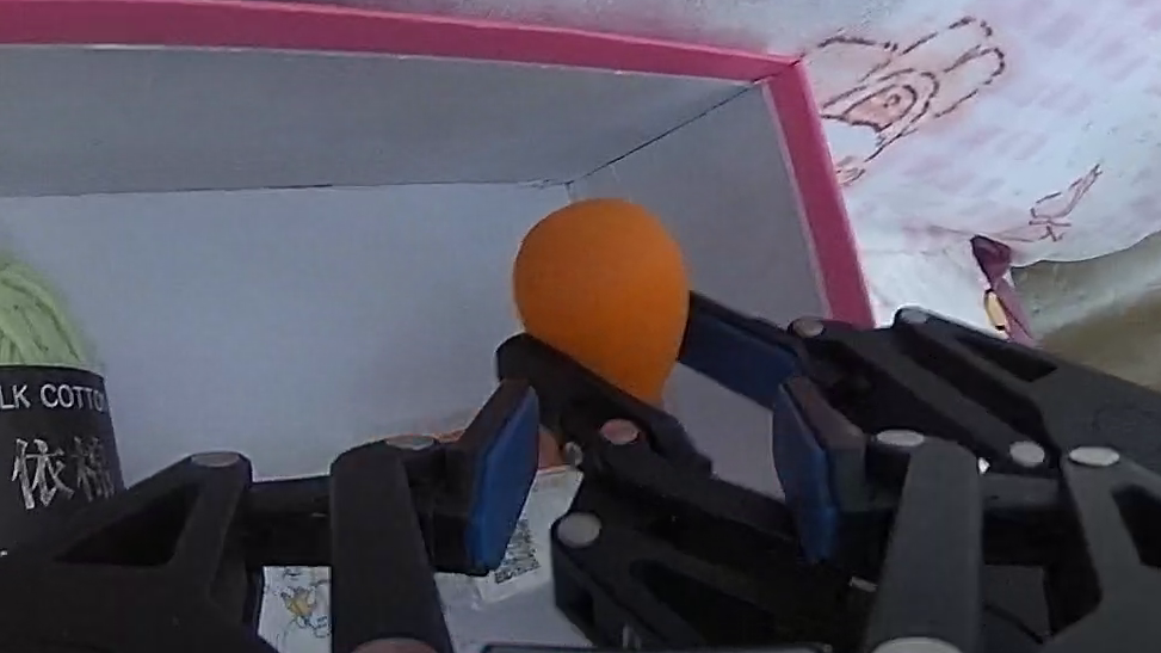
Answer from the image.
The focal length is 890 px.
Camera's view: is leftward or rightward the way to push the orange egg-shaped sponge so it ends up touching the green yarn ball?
leftward
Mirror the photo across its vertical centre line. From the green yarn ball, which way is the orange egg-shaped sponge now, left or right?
left
